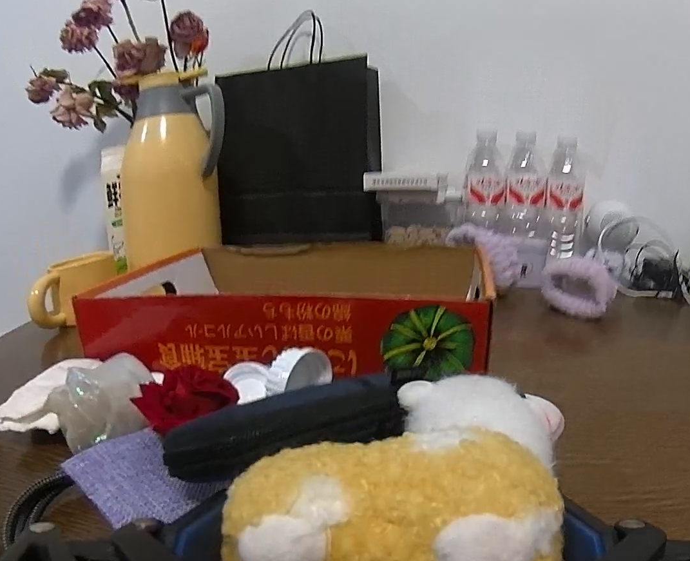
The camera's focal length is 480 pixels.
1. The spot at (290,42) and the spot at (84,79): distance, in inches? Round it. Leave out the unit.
19
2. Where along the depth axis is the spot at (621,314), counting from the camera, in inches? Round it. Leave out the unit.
19
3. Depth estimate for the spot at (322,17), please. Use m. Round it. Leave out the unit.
0.74
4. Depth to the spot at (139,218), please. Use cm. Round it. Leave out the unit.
59
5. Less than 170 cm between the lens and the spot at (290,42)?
Yep.
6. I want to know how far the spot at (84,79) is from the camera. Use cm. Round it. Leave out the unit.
86
